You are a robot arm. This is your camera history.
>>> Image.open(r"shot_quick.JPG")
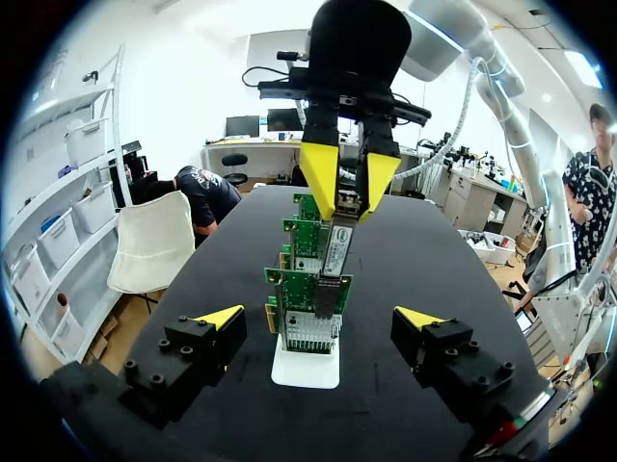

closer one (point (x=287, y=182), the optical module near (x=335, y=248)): The optical module near (x=335, y=248)
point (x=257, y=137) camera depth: 2.57 m
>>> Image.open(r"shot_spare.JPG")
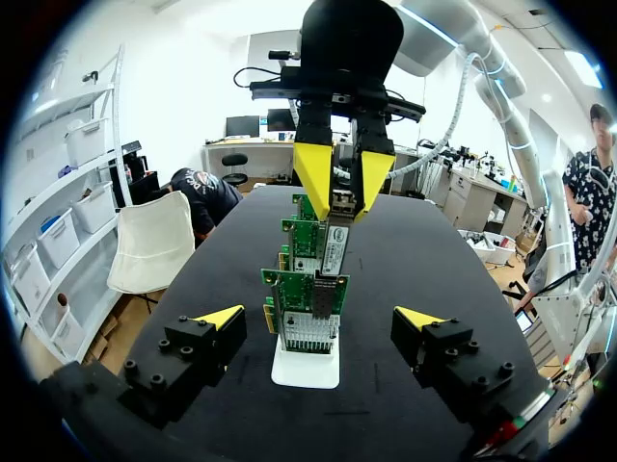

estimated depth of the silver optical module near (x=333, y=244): 0.12 m
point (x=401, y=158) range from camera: 2.47 m
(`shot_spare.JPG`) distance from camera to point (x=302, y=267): 0.23 m
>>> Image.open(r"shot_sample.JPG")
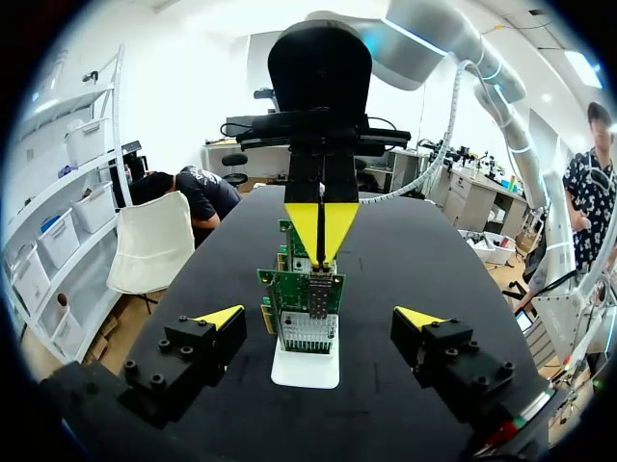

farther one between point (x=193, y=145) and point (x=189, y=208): Point (x=193, y=145)
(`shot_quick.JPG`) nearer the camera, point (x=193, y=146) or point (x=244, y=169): Point (x=193, y=146)
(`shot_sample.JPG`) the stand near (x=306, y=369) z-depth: 0.20 m
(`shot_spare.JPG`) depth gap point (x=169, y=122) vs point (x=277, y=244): 1.10 m
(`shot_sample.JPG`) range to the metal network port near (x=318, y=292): 0.14 m
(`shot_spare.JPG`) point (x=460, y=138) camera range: 2.24 m
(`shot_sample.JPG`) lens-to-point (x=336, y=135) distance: 0.14 m
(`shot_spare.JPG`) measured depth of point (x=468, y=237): 1.58 m
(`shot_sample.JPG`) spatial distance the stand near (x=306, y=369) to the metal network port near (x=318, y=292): 0.14 m
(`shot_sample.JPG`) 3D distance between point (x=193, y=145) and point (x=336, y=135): 2.76 m
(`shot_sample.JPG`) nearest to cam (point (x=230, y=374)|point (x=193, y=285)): Point (x=230, y=374)
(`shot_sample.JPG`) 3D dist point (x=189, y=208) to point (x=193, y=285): 0.86 m
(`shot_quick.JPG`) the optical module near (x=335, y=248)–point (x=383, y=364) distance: 0.20 m
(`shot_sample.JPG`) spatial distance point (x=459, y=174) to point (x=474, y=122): 1.55 m
